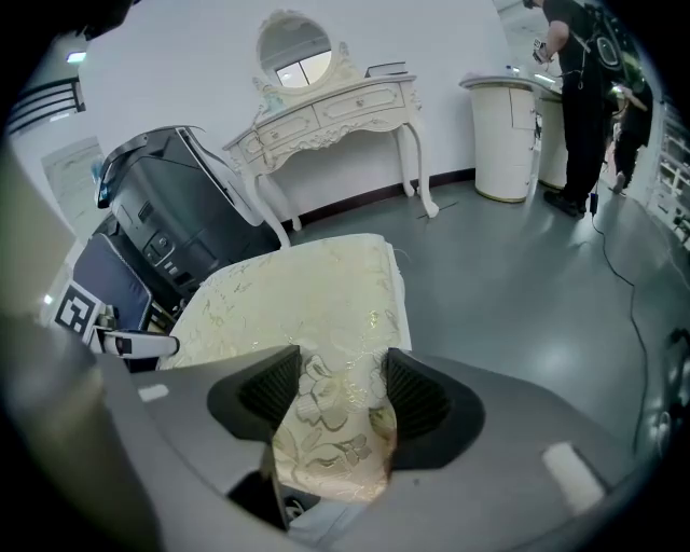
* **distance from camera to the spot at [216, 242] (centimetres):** 65.5
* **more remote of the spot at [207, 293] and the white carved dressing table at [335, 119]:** white carved dressing table at [335, 119]
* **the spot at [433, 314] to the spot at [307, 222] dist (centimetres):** 118.3
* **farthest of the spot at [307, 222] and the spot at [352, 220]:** spot at [307, 222]
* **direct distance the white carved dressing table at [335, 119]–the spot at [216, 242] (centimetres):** 79.5
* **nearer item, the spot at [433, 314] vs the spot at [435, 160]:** spot at [433, 314]
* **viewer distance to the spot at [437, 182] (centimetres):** 115.7
